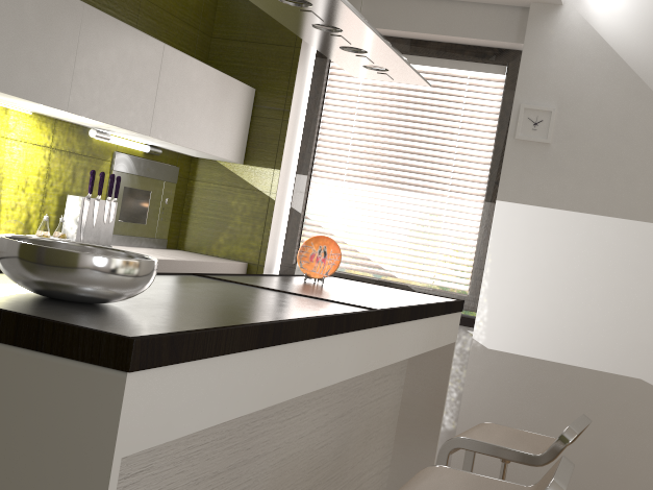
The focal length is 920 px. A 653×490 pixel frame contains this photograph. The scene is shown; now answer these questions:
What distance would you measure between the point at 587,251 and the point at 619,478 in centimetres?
113

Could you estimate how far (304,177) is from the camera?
17.5 feet

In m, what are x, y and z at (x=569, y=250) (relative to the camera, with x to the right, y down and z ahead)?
(1.22, 0.03, 4.60)

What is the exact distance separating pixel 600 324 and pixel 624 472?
28.9 inches

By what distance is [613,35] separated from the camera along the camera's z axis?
15.0 feet

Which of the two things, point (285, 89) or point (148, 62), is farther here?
point (285, 89)

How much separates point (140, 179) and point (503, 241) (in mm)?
1917

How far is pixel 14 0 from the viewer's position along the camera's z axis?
129 inches

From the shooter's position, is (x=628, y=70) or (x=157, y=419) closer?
(x=157, y=419)

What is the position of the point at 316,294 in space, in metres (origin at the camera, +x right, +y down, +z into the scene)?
(-0.03, 0.17, 3.10)

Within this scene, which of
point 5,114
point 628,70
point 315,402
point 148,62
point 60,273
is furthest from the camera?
point 628,70

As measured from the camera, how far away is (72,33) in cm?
362

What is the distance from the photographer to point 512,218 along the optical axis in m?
4.69

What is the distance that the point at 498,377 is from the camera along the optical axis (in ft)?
15.4

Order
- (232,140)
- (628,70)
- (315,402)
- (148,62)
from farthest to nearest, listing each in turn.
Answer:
1. (232,140)
2. (628,70)
3. (148,62)
4. (315,402)

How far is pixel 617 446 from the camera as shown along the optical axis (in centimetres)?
449

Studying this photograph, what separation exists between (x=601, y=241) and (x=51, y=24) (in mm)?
2731

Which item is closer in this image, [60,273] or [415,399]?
[60,273]

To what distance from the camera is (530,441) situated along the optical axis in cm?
319

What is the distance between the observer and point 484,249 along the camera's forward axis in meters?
5.00

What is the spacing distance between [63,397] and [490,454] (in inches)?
73.6

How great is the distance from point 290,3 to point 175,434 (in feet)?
5.00

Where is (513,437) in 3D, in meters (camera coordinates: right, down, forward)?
(0.66, 0.68, 3.21)
